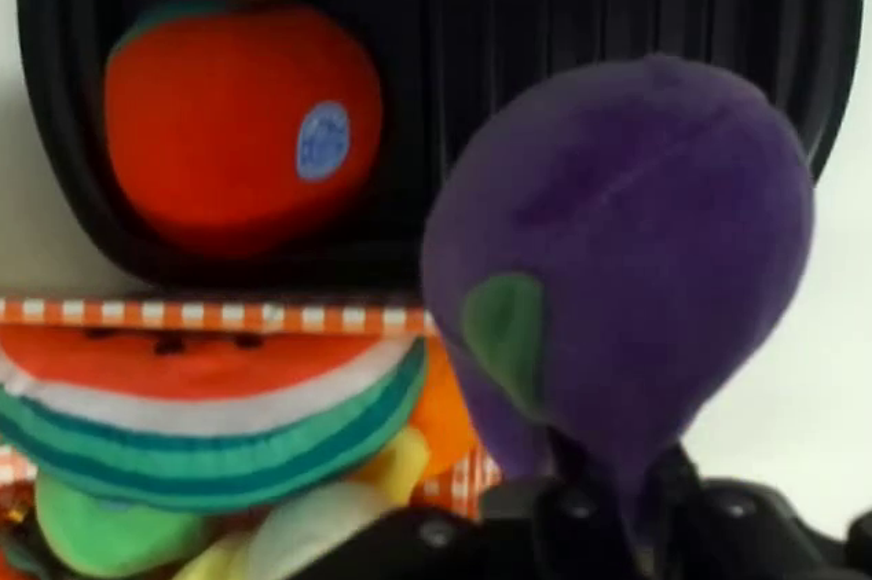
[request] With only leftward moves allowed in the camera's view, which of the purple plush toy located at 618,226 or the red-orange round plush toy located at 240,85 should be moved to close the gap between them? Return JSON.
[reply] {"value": "the purple plush toy"}
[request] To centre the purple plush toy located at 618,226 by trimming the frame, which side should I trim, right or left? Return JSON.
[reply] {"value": "left"}
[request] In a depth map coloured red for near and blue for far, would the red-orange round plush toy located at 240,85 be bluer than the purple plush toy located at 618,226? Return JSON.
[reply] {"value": "yes"}
